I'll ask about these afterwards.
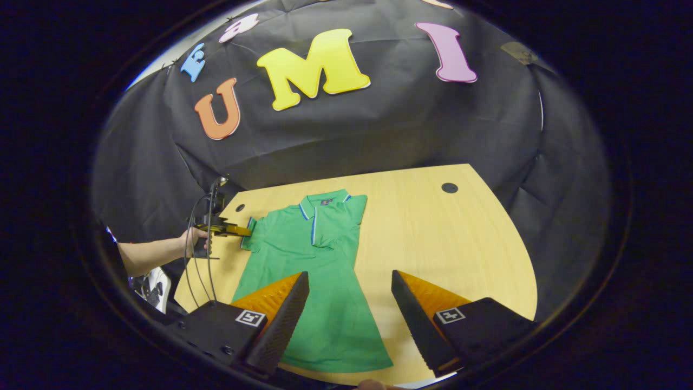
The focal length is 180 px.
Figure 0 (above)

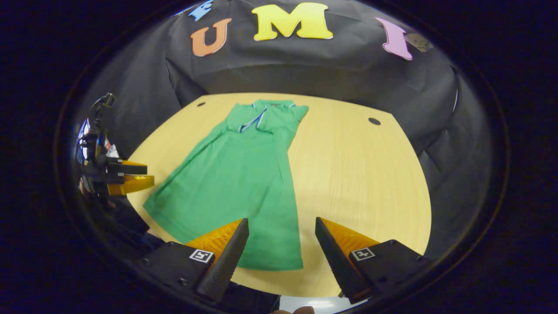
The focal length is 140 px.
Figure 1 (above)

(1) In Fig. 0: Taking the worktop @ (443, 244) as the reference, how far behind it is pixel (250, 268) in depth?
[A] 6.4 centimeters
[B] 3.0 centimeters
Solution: A
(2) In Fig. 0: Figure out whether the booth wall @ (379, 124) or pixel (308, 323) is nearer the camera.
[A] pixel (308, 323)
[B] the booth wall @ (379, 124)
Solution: A
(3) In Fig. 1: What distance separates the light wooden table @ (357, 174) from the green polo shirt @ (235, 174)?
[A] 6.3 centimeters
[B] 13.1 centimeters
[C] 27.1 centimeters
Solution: C
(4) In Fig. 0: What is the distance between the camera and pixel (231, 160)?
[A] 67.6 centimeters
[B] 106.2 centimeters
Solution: A
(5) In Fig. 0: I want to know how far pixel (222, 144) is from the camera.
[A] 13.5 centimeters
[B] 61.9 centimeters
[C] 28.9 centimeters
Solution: B
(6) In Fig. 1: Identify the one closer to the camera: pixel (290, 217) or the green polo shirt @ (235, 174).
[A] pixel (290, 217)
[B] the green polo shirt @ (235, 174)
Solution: A
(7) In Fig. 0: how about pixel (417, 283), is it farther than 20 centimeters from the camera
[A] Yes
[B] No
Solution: B
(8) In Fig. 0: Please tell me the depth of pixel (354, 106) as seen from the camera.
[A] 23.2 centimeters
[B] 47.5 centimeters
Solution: B
